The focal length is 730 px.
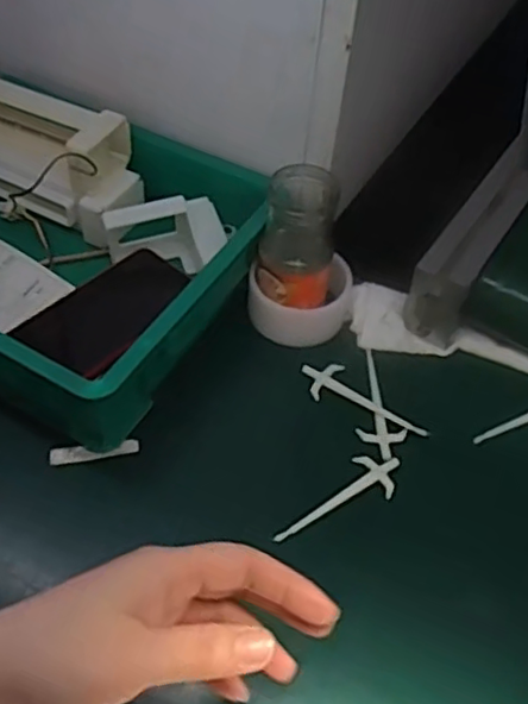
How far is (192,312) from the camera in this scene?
1.744ft

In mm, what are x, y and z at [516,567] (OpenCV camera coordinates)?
(170, 145, 514)

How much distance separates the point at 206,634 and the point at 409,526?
0.844 feet

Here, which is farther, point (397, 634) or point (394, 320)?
point (394, 320)

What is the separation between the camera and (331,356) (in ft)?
1.968

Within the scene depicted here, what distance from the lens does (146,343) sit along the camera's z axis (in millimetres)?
500

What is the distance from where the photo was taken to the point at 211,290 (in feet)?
1.796

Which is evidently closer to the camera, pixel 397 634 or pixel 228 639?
pixel 228 639

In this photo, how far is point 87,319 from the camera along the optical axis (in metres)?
0.689

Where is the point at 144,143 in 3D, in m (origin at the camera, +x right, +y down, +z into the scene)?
(-0.109, -0.190, 0.651)

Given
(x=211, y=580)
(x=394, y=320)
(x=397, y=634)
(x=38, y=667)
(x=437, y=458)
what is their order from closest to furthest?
(x=38, y=667) → (x=211, y=580) → (x=397, y=634) → (x=437, y=458) → (x=394, y=320)

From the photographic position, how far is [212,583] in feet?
1.066

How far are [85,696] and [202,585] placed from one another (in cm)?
6.3

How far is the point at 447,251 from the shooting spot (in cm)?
55.6

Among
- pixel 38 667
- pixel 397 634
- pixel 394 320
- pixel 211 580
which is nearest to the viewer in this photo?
pixel 38 667

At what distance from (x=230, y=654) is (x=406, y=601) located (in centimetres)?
23.6

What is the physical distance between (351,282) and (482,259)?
106 mm

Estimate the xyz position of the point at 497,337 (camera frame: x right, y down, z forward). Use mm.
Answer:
(190, -13, 607)

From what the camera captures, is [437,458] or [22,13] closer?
[437,458]

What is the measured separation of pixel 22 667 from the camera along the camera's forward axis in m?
0.283

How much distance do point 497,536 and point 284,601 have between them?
0.242 meters

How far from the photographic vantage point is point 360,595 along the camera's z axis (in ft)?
1.617

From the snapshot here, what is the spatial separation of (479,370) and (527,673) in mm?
220
